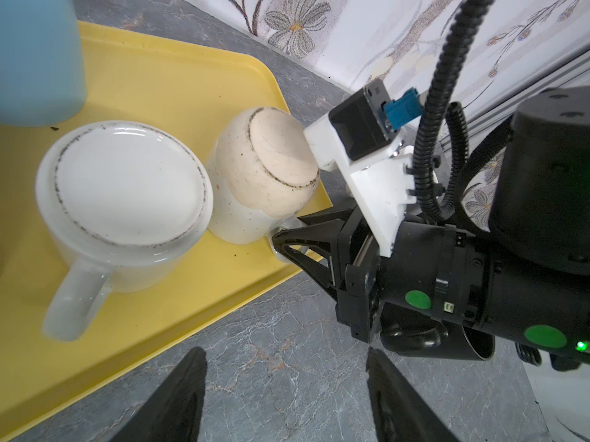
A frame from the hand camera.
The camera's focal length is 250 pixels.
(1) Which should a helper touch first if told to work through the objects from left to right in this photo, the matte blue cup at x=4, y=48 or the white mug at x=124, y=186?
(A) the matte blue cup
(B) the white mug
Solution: (A) the matte blue cup
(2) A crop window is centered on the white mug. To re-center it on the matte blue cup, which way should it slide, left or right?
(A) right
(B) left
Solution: (B) left
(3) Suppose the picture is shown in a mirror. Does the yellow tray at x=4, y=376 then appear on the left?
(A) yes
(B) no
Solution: (B) no
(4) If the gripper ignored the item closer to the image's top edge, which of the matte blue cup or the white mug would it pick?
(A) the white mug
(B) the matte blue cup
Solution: (A) the white mug
